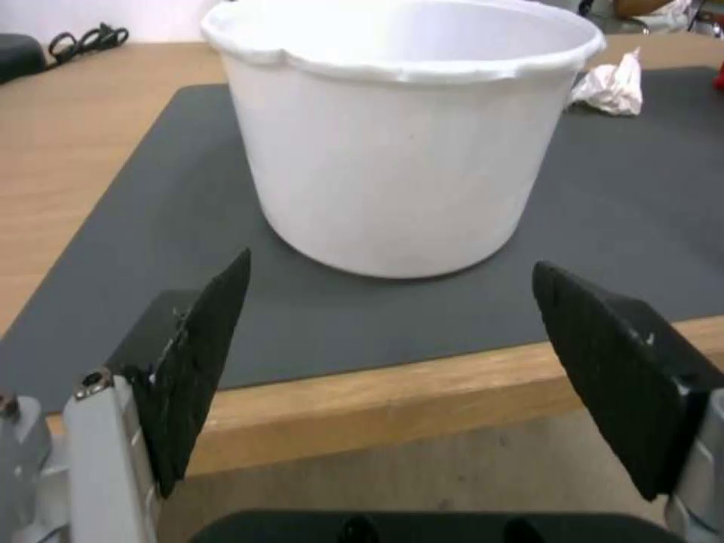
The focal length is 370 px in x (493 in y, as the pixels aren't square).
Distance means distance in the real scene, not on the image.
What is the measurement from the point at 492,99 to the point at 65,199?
313 millimetres

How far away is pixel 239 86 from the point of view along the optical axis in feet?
0.649

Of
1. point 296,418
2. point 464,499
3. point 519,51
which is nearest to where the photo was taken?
point 296,418

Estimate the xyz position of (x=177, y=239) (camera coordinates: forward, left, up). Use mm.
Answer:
(245, 122, 17)

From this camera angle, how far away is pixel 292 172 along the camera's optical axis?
0.204m

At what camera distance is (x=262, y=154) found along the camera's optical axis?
0.698 feet

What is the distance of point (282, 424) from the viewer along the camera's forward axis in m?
0.160

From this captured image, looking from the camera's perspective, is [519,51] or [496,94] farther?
[519,51]

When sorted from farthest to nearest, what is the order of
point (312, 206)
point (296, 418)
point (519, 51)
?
1. point (519, 51)
2. point (312, 206)
3. point (296, 418)

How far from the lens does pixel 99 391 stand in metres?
0.072

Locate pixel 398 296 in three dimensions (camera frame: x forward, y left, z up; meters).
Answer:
(0.211, -0.022, -0.010)

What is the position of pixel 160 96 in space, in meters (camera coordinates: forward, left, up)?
(0.459, 0.252, 0.166)

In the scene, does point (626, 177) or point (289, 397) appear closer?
point (289, 397)

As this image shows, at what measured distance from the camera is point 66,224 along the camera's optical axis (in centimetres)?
26.1

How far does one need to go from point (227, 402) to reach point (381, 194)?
0.107 metres

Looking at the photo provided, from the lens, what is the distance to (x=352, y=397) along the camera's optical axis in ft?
0.546

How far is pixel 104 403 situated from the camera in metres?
0.070

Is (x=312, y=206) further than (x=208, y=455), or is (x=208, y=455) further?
(x=312, y=206)

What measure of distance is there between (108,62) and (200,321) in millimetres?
648

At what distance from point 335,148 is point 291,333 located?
0.075 m

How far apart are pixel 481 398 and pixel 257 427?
102 millimetres

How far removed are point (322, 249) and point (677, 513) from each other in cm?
17.9

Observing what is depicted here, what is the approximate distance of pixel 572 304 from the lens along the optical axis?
10.5cm
